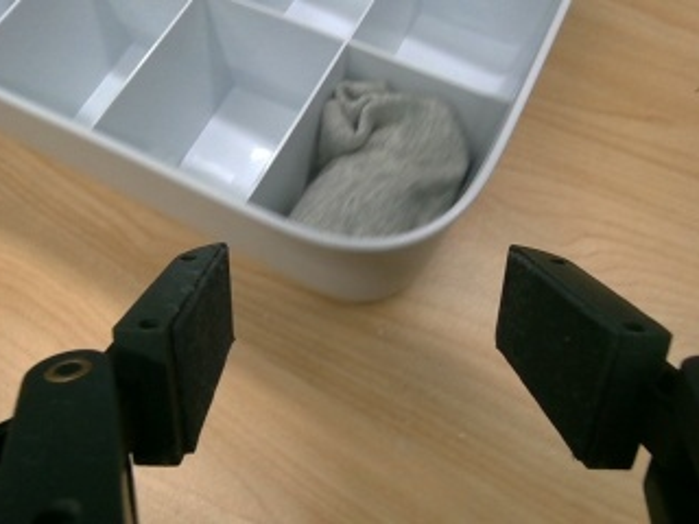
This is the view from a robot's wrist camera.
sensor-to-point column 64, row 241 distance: 0.203 m
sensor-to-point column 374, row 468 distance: 0.173 m
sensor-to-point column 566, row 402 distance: 0.081 m
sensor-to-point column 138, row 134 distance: 0.178 m
